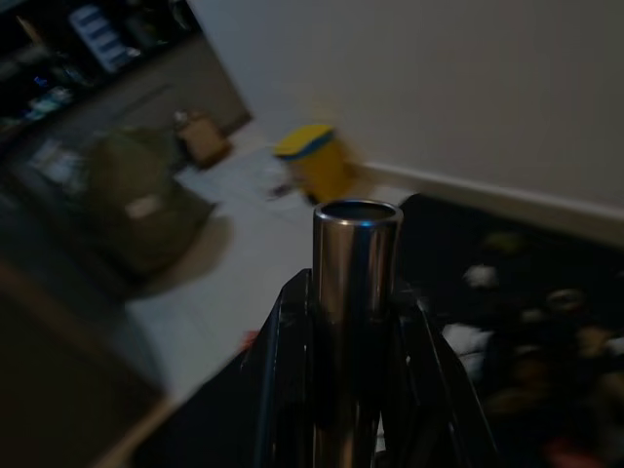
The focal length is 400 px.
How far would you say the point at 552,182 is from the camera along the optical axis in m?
0.83

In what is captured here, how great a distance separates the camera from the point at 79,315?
87.4 cm

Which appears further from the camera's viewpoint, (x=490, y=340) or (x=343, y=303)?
(x=490, y=340)

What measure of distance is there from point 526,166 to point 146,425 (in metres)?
1.07

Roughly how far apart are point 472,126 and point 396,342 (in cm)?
92.0

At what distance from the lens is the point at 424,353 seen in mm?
71

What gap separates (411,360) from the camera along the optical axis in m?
0.07

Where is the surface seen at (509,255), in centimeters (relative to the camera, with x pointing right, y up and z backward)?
(43.6, -5.1, -87.9)

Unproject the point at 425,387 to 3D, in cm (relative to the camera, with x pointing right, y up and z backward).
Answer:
(1.8, -2.5, -6.4)

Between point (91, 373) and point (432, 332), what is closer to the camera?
point (432, 332)

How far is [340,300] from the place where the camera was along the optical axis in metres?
0.08

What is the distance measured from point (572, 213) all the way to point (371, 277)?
0.93 m

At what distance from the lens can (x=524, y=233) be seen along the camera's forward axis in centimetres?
90.9

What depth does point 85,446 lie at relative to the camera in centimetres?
91.5

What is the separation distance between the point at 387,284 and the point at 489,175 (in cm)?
97.5

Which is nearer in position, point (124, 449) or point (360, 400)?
point (360, 400)

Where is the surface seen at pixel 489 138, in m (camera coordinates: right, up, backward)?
(0.392, 0.210, -0.877)

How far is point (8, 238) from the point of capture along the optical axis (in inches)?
33.66

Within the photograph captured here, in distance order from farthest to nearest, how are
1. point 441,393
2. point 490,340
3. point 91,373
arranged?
point 91,373 > point 490,340 > point 441,393

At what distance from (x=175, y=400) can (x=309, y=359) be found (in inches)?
41.50

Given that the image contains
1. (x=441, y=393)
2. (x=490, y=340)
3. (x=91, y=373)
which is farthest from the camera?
(x=91, y=373)

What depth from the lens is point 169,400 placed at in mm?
994
